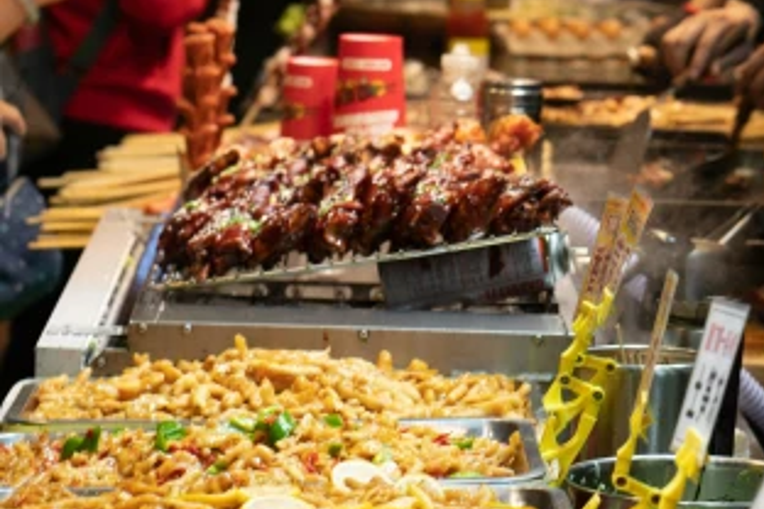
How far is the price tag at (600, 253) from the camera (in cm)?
357.2
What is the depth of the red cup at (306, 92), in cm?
569.1
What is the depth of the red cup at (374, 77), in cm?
562.1
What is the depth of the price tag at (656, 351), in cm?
302.0
